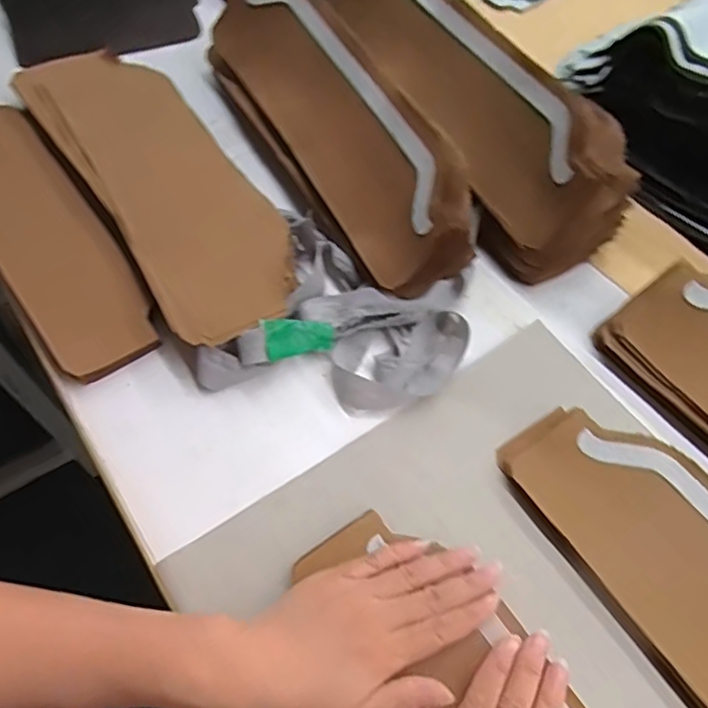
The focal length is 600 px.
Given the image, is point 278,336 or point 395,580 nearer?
point 395,580

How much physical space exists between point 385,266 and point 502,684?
0.316m

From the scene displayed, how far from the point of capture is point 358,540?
40.5cm

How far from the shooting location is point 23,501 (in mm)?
1057

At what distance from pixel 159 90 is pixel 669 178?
0.513 metres

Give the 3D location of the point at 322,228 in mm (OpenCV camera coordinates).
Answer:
(-30, -119, 575)

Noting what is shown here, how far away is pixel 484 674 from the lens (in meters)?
0.350

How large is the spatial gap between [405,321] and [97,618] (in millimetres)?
314

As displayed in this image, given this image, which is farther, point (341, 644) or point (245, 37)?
point (245, 37)

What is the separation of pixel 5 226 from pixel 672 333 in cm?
82.1

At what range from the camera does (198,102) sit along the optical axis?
2.309 feet

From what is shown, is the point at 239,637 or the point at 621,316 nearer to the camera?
the point at 239,637

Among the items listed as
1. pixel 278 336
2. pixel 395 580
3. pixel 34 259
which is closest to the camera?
pixel 395 580

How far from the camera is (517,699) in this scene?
0.341 m

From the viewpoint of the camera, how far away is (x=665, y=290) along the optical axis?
0.487 m

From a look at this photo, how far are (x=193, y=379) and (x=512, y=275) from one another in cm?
29.9

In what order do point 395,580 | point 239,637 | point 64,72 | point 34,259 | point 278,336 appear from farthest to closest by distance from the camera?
1. point 34,259
2. point 64,72
3. point 278,336
4. point 395,580
5. point 239,637

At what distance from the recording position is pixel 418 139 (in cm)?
51.5

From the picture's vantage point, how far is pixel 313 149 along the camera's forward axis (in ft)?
1.854

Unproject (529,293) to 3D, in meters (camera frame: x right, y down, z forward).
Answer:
(0.159, -0.054, 0.547)

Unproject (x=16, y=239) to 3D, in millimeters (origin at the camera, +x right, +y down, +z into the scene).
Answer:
(-475, -160, 849)

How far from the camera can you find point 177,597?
0.396m

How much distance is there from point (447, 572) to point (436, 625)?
3.6 centimetres
